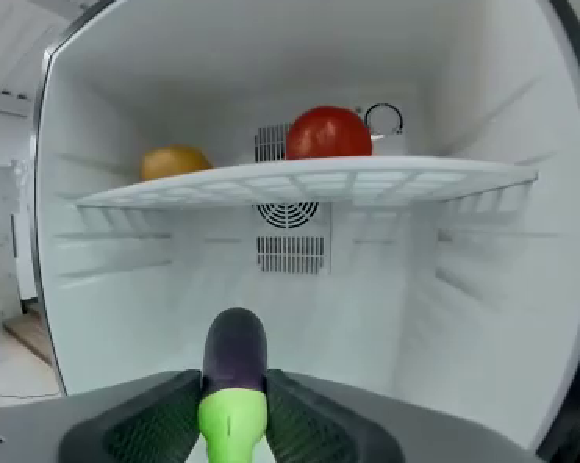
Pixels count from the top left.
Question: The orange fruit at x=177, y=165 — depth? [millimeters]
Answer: The camera is 219 millimetres from the orange fruit at x=177, y=165.

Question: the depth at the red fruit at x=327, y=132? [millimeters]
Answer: About 189 millimetres.

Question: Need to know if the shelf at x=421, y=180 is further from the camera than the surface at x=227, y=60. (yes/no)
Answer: no

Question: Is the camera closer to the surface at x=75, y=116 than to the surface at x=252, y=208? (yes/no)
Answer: yes

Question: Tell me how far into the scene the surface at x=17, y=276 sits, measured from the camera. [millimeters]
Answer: The camera is 1503 millimetres from the surface at x=17, y=276.

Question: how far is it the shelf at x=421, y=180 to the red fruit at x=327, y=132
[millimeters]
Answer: It's about 81 millimetres.

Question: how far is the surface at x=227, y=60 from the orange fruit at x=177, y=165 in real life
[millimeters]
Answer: Looks like 128 millimetres.

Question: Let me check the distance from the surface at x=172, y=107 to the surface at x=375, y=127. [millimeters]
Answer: roughly 268 millimetres

